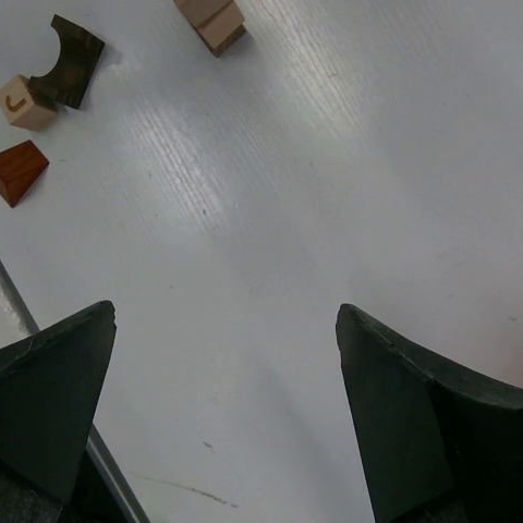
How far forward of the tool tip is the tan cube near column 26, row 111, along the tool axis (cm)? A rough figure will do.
The tan cube near column 26, row 111 lies ahead of the gripper tips, along the gripper axis, by 23 cm.
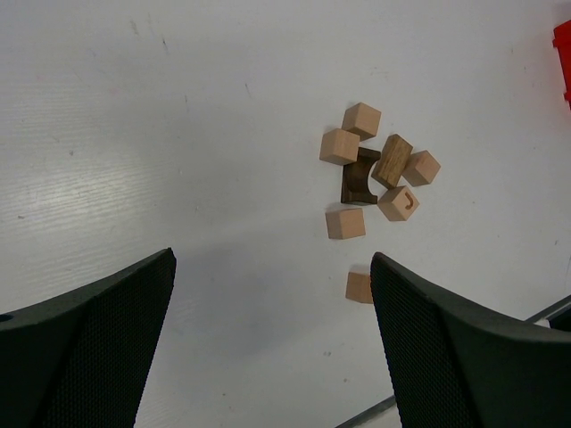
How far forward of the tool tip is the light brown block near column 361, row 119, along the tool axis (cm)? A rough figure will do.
The light brown block near column 361, row 119 lies ahead of the gripper tips, along the gripper axis, by 24 cm.
